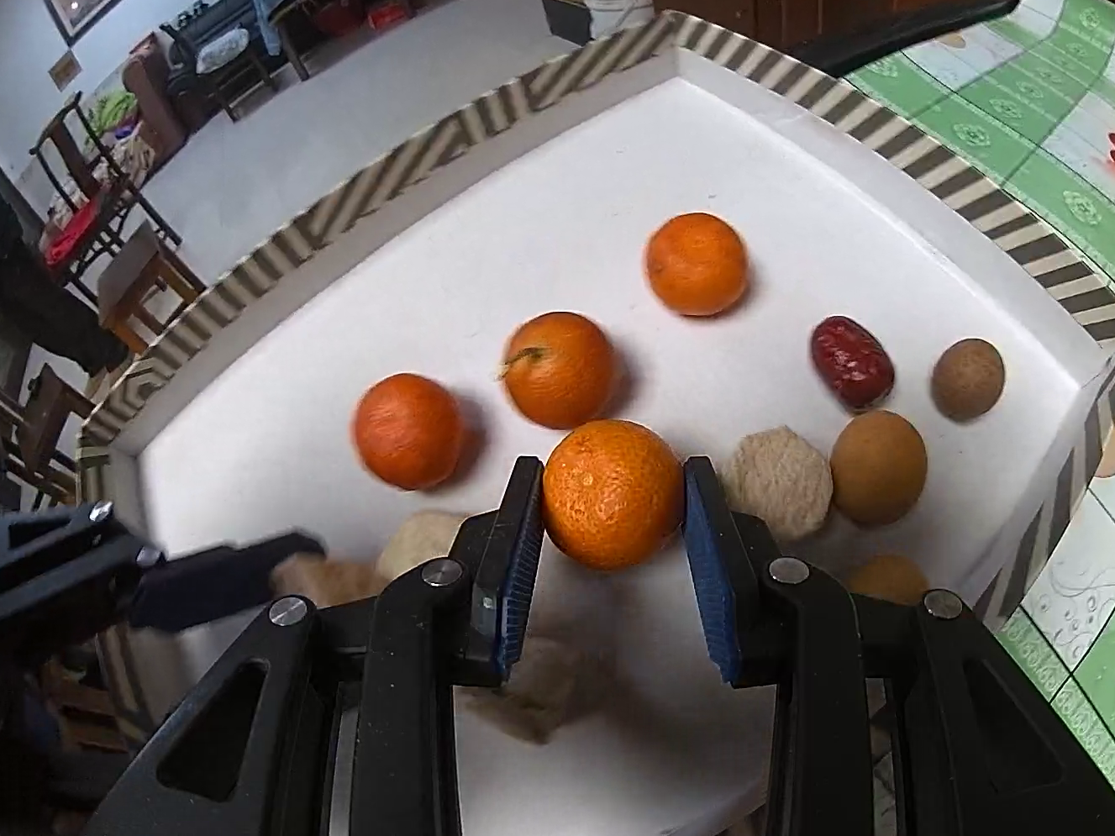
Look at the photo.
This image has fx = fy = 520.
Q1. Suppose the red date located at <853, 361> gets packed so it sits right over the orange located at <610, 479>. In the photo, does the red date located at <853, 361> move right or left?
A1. left

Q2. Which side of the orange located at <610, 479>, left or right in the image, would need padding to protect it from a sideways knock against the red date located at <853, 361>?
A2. right

